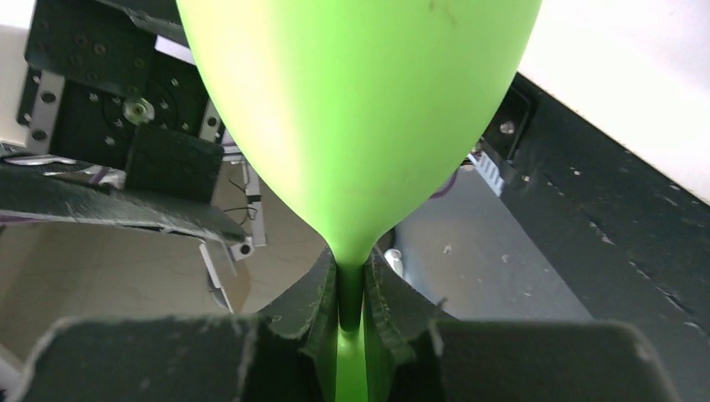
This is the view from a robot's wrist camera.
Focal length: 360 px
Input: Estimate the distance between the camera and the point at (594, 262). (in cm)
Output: 29.5 cm
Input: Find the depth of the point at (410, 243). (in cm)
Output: 70.2 cm
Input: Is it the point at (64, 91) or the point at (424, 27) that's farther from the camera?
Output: the point at (64, 91)
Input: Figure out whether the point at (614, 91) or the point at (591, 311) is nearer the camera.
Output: the point at (614, 91)
